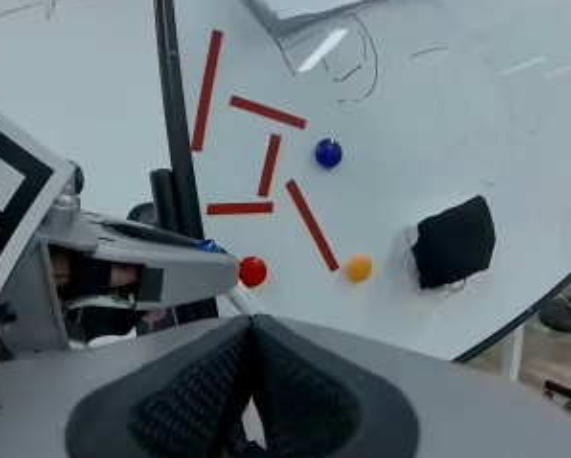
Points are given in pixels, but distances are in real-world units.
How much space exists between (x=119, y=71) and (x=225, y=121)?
3.576ft

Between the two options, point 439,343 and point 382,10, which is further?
point 439,343

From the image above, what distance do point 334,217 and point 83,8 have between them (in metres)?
1.475

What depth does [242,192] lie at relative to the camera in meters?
0.272

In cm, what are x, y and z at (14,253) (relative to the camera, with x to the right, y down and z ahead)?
(-10.3, 1.5, 8.5)

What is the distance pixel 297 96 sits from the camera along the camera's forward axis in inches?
10.95

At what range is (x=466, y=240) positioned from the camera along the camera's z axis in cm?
30.2

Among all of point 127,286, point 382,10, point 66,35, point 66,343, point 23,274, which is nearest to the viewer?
point 23,274

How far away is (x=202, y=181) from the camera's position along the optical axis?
10.23 inches

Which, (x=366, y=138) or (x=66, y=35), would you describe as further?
(x=66, y=35)

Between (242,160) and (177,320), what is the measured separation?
16.6cm

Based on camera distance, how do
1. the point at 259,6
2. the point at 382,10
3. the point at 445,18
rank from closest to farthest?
the point at 259,6, the point at 382,10, the point at 445,18

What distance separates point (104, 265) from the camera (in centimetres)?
12.7

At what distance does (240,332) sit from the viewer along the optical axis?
0.333 ft

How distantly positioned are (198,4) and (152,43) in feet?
3.439

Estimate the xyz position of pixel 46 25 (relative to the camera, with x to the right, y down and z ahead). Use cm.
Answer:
(-107.7, -88.1, 83.3)

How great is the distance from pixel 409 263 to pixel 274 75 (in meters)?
0.261

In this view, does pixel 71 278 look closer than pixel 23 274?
No

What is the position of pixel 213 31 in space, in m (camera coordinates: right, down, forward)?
(-0.071, -0.200, 0.244)

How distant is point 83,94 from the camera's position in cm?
93.3

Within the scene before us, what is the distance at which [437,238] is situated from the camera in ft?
0.970

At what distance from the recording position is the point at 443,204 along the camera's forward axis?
34.6 centimetres

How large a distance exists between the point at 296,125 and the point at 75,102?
115.9cm
